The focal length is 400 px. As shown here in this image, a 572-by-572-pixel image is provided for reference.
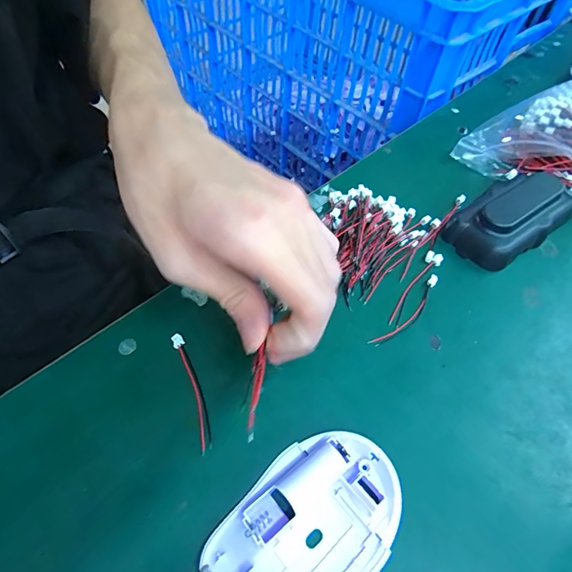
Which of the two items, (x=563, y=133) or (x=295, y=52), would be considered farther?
(x=295, y=52)

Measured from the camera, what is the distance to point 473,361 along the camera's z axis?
238mm

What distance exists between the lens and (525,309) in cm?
26.0

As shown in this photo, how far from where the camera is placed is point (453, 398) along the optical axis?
226mm

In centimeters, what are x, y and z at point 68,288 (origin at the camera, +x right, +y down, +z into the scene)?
(-16.9, 0.2, 30.8)

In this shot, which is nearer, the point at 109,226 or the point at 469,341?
the point at 469,341

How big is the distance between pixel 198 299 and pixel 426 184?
0.223 m

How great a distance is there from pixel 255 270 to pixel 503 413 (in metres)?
0.165

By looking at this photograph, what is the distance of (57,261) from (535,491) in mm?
344

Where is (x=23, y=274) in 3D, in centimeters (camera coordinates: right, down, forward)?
(-19.6, -0.9, 29.6)

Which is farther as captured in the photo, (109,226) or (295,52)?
(295,52)

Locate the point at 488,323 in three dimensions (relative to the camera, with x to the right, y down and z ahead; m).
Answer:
(0.129, 0.024, 0.253)

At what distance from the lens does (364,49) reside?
1.559ft

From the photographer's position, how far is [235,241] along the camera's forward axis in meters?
0.163

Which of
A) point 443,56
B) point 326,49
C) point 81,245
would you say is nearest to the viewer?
point 81,245

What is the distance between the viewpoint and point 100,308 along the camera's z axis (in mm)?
313

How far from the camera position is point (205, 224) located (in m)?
0.168

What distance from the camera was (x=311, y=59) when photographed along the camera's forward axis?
0.540 meters

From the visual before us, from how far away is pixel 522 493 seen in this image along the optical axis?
197 millimetres

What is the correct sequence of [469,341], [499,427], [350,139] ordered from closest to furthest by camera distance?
1. [499,427]
2. [469,341]
3. [350,139]

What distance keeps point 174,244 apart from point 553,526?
22.4cm

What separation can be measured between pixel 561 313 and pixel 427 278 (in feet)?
0.286

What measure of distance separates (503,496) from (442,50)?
0.407 meters
